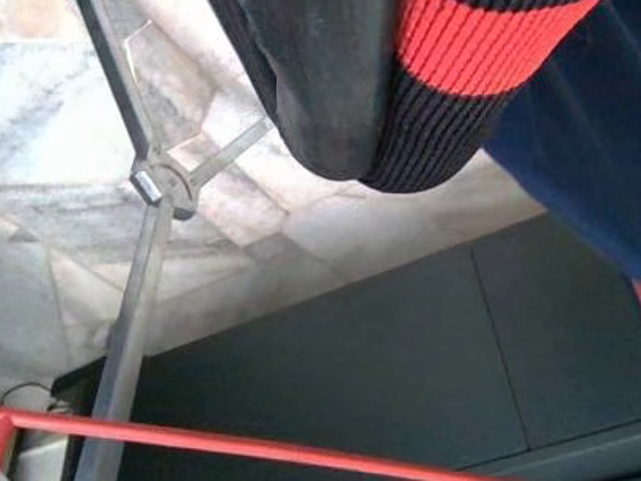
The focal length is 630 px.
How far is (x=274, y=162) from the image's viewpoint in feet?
3.545

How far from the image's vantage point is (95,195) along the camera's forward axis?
43.85 inches

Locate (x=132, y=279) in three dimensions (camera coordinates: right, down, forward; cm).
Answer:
(-17.5, 3.5, 61.3)

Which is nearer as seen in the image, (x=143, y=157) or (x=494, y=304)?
(x=143, y=157)

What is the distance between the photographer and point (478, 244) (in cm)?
91.4

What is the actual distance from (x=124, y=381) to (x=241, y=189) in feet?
2.099

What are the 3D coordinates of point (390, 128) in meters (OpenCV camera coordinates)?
(0.008, -0.013, 0.072)

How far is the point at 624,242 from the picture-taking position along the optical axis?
0.177 metres

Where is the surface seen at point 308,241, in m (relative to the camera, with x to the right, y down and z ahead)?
(-0.021, 0.000, 1.258)

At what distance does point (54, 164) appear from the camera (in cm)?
105.0

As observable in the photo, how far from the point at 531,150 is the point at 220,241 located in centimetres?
108.6

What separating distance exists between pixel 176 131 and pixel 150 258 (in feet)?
1.408

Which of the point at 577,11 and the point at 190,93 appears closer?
the point at 577,11

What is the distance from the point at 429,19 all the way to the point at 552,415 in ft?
2.513

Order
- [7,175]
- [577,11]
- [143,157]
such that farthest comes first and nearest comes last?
[7,175] → [143,157] → [577,11]

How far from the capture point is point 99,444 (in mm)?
482

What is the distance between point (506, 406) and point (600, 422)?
0.368 feet

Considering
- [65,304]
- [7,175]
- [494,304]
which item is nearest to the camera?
[494,304]

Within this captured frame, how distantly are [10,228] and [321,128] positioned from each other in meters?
1.219

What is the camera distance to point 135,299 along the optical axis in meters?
0.587

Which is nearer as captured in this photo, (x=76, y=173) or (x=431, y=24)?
(x=431, y=24)

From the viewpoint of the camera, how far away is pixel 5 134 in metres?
0.992

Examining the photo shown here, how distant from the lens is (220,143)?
1037mm
